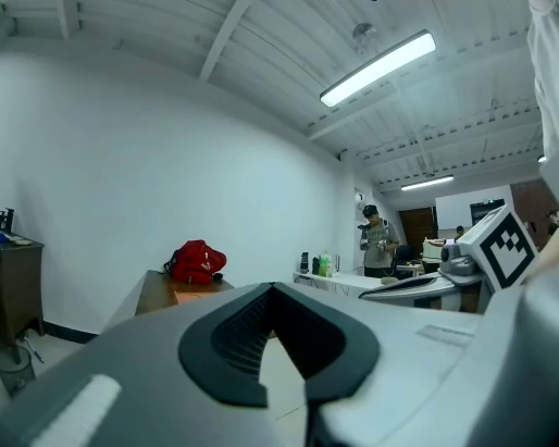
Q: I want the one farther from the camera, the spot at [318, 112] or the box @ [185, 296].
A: It's the spot at [318, 112].
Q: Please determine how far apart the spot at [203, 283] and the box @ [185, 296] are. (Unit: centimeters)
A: I'd say 48.4 cm.
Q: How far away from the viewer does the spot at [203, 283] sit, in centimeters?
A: It's about 104.8 cm away.
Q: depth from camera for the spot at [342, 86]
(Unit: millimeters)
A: Roughly 1186 mm from the viewpoint.
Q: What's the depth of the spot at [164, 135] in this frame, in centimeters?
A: It's about 108.5 cm away.
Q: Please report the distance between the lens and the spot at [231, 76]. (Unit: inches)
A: 54.9 in.
